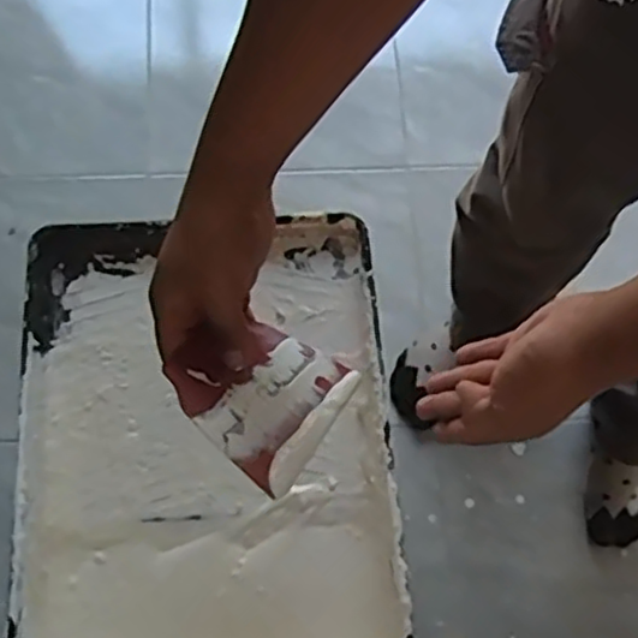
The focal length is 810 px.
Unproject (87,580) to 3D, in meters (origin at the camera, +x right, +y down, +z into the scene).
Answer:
(-0.175, 0.197, 0.603)

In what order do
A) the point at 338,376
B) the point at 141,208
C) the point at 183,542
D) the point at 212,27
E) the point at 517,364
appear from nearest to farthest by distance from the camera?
1. the point at 517,364
2. the point at 338,376
3. the point at 183,542
4. the point at 141,208
5. the point at 212,27

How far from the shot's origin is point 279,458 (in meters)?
0.487

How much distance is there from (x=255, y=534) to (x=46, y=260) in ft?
0.901

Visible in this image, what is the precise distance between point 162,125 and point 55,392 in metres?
0.697

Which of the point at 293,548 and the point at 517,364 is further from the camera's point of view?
the point at 293,548

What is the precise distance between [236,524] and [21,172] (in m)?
0.770

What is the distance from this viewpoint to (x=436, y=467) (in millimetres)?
1098

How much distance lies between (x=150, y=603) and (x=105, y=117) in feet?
2.776

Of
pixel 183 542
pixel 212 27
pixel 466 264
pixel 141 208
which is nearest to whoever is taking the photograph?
pixel 183 542

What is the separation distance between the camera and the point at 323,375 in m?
0.545

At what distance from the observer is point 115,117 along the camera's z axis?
1239mm

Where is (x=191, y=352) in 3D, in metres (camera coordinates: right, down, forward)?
(-0.080, 0.021, 0.506)

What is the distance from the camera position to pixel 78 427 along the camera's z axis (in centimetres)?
62.8

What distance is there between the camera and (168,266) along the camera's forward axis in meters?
0.497

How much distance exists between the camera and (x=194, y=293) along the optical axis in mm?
488

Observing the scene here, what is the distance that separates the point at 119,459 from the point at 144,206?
63.7 cm

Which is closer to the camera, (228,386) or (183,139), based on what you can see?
(228,386)

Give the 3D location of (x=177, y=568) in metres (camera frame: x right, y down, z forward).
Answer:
(-0.108, 0.191, 0.614)

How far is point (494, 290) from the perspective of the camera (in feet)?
3.354

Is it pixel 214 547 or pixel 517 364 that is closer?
pixel 517 364

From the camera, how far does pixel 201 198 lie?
0.481m

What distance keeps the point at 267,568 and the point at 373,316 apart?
0.209m
